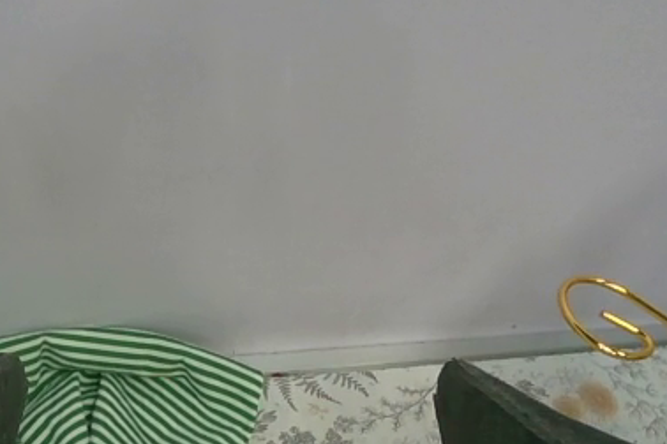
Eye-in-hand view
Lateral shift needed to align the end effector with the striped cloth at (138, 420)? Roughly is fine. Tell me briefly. I'd say 78 mm to the left.
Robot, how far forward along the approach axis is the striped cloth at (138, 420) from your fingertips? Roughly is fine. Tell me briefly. 194 mm along the approach axis.
